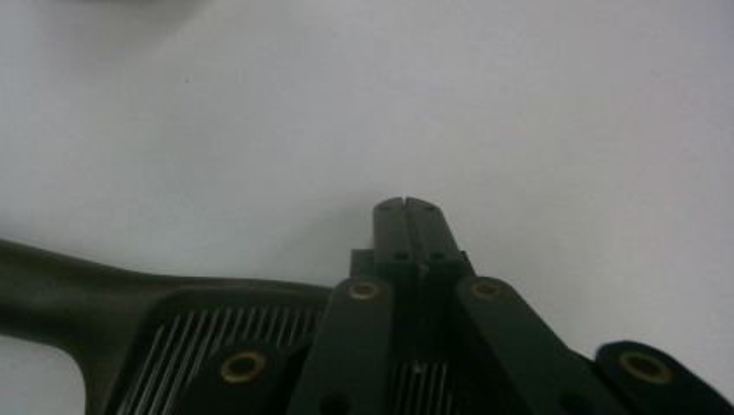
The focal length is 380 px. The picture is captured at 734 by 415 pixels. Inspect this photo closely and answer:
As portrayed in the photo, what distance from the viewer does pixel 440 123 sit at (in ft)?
0.432

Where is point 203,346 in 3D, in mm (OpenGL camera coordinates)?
(-33, -28, -75)

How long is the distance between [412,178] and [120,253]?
86 millimetres

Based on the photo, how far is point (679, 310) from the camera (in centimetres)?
12.4

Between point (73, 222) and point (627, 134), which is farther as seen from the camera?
point (627, 134)

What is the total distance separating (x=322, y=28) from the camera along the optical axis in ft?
0.446

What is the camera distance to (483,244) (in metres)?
0.119

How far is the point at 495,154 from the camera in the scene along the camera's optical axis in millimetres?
132

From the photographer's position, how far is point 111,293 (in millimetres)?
72

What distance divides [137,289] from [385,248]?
50mm

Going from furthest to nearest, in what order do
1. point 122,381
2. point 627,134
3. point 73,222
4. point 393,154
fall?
point 627,134 → point 393,154 → point 73,222 → point 122,381

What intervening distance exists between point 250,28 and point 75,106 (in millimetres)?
59

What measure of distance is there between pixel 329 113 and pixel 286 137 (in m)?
0.017

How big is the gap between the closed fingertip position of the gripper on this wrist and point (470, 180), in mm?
32

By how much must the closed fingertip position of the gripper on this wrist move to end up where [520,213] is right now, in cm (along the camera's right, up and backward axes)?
(4.1, 0.6, -1.2)

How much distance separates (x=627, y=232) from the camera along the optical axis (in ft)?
0.431

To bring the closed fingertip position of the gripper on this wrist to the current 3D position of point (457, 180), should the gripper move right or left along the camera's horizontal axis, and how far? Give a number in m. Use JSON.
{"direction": "right", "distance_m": 0.020}

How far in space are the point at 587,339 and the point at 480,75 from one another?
0.099m

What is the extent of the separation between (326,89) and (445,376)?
9.5 cm

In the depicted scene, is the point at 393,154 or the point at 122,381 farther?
the point at 393,154

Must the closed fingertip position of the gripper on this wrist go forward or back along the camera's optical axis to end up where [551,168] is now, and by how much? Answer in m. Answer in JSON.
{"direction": "forward", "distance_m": 0.021}

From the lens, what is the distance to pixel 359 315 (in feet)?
0.203

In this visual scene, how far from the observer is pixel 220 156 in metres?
0.112

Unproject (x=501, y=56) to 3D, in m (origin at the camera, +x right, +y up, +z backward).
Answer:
(0.053, 0.060, -0.148)

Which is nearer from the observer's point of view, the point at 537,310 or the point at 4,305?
the point at 4,305

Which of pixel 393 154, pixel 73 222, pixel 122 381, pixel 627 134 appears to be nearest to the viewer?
pixel 122 381

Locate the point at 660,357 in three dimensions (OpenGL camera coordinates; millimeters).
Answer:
(44, -22, -56)
